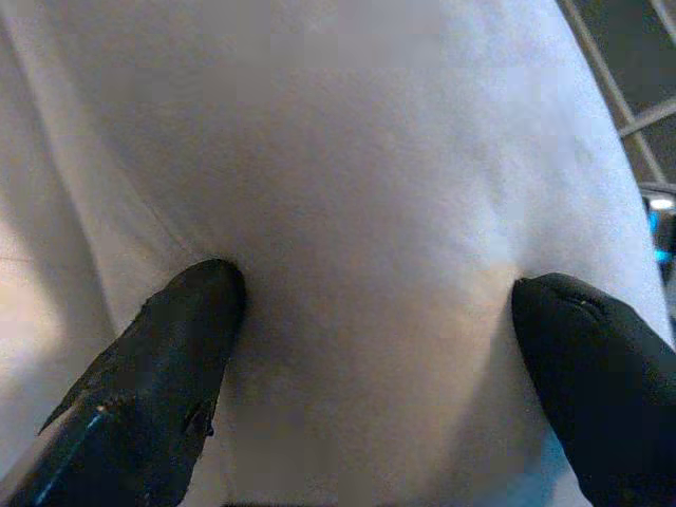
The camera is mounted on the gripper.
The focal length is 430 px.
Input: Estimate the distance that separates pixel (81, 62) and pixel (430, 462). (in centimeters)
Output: 11.0
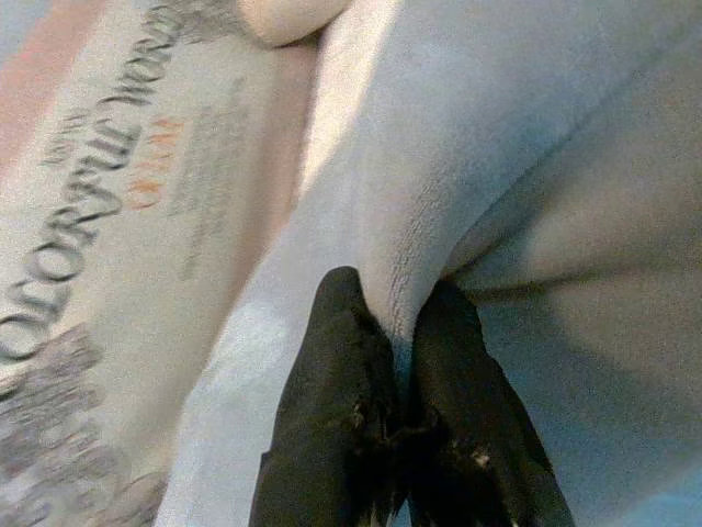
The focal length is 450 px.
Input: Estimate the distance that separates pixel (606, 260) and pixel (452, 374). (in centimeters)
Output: 4.2
